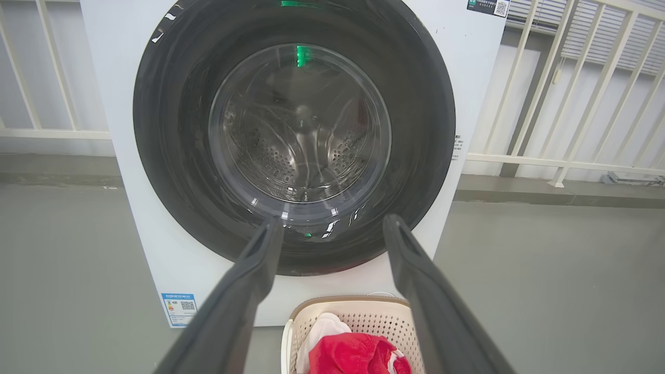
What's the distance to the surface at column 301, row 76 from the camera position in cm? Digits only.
39.4
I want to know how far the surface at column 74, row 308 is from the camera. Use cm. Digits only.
59.5
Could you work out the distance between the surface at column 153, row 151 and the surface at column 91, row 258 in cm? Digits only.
67.9
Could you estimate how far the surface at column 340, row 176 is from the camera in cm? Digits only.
48.8
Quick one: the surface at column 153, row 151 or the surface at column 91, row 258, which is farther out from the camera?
surface at column 91, row 258
